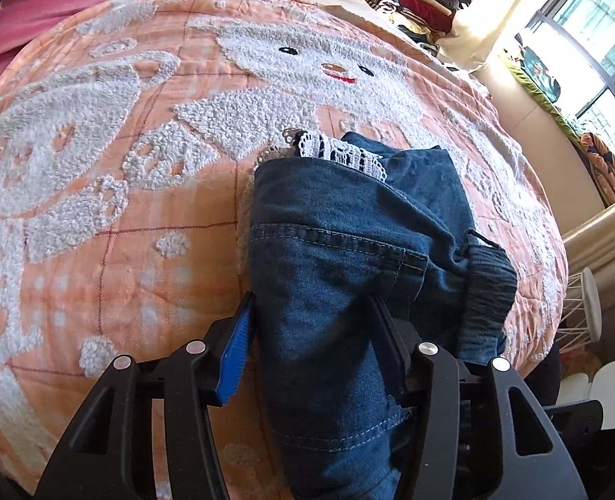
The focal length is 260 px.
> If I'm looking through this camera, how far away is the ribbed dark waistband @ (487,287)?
106 millimetres
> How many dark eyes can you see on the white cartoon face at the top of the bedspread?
There are two dark eyes on the face.
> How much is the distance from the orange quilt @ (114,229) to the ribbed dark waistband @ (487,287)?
200 millimetres
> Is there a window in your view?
Yes, at the upper right.
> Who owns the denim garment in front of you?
I can't tell from the photo.
